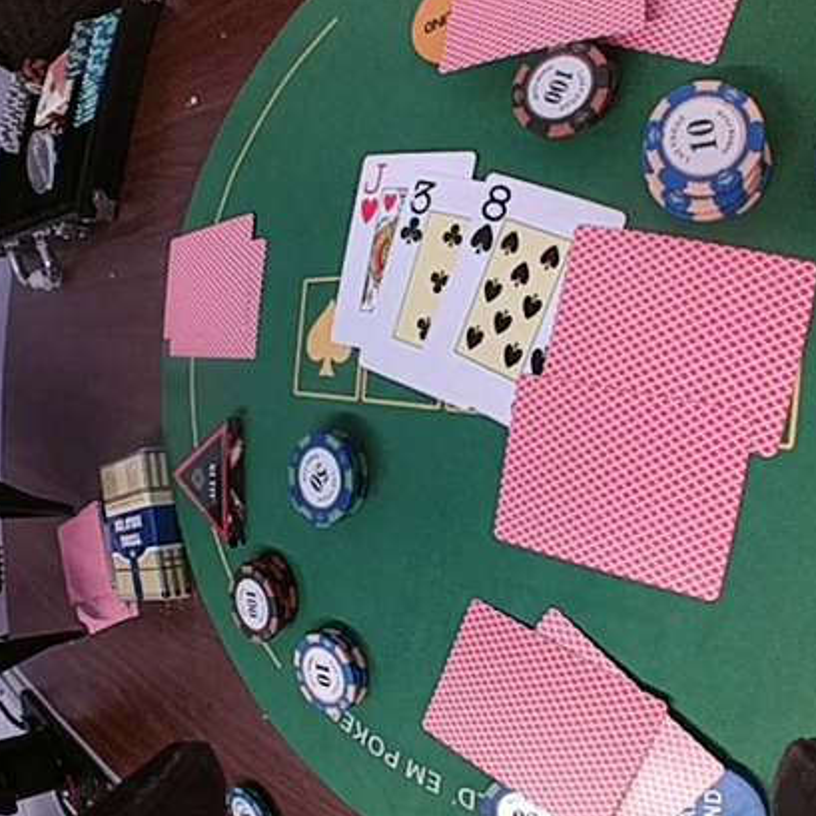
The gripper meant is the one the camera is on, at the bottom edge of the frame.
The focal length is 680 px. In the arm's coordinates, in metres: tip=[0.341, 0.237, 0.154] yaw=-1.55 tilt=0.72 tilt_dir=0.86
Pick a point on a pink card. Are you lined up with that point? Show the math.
Pink card: pixel (551, 725)
Going straight down, the gripper lands at: (732, 610)
Offset right in the image ≈ -0.066 m
Offset up in the image ≈ -0.049 m
Image right, in the arm's axes = (cos(yaw), sin(yaw)) = (cos(-1.55), sin(-1.55)) = (0.021, -1.000)
Image up, in the arm's axes = (-sin(yaw), cos(yaw)) = (1.000, 0.021)
Move = offset right × image right + offset up × image up = -0.066 × (0.021, -1.000) + (-0.049) × (1.000, 0.021) = (-0.050, 0.065) m
New position = tip + move = (0.341, 0.237) + (-0.050, 0.065) = (0.291, 0.302) m
Distance to move = √((-0.050)² + 0.065²) = 0.082 m
Lined up (within 0.02 m)? 0.082 ≥ 0.02, so no
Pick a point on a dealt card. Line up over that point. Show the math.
Dealt card: pixel (503, 296)
Going straight down, the gripper lands at: (732, 610)
Offset right in the image ≈ -0.082 m
Offset up in the image ≈ 0.113 m
Image right, in the arm's axes = (cos(yaw), sin(yaw)) = (cos(-1.55), sin(-1.55)) = (0.021, -1.000)
Image up, in the arm's axes = (-sin(yaw), cos(yaw)) = (1.000, 0.021)
Move = offset right × image right + offset up × image up = -0.082 × (0.021, -1.000) + 0.113 × (1.000, 0.021) = (0.111, 0.084) m
New position = tip + move = (0.341, 0.237) + (0.111, 0.084) = (0.452, 0.321) m
Distance to move = √(0.111² + 0.084²) = 0.139 m
Lined up before moving (within 0.02 m)? 0.139 ≥ 0.02, so no
